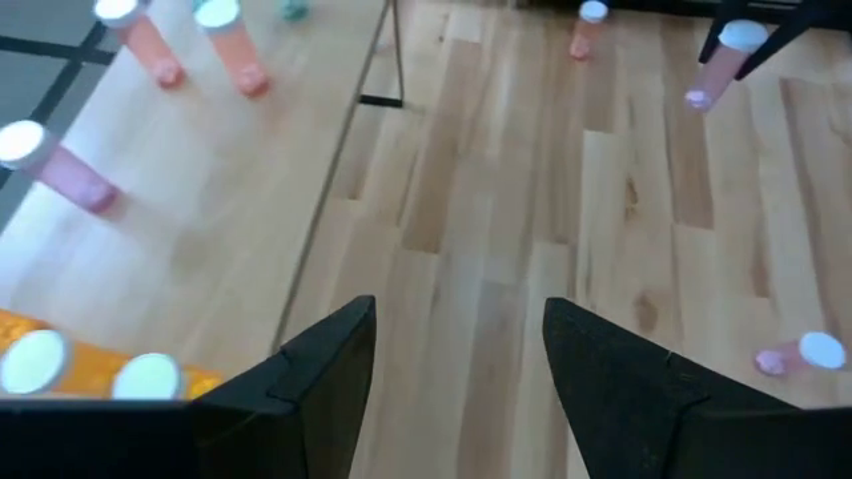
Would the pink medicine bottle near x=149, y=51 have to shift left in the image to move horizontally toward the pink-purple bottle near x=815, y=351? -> no
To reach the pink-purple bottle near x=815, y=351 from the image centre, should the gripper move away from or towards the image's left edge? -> away from
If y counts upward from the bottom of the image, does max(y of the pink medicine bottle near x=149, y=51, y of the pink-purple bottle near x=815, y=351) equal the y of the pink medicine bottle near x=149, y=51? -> yes
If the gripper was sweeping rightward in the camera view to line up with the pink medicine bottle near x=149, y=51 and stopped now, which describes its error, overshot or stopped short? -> overshot
